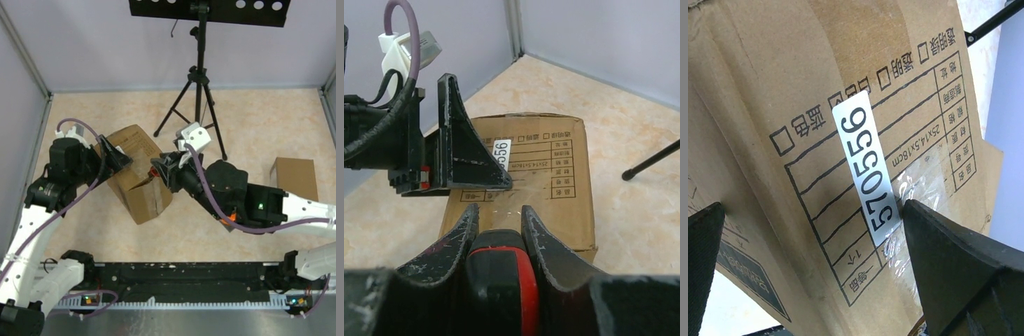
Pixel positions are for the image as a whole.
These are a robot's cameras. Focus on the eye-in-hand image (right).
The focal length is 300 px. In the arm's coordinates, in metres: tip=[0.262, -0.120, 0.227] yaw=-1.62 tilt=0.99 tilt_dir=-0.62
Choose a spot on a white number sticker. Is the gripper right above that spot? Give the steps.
White number sticker: at (866, 168)
Spot straight below the gripper: (815, 207)
Gap right in the image ≈ 0.004 m
Gap up in the image ≈ 0.021 m
Image right, in the arm's axes = (cos(yaw), sin(yaw)) = (cos(-1.62), sin(-1.62)) = (-0.049, -0.999)
Image up, in the arm's axes = (-sin(yaw), cos(yaw)) = (0.999, -0.049)
Move = gap right × image right + gap up × image up = 0.004 × (-0.049, -0.999) + 0.021 × (0.999, -0.049) = (0.021, -0.005) m
Goal = tip + move = (0.262, -0.120) + (0.021, -0.005) = (0.283, -0.125) m
Distance to move = √(0.021² + (-0.005)²) = 0.022 m
Lined up (within 0.02 m)? 0.022 ≥ 0.02, so no
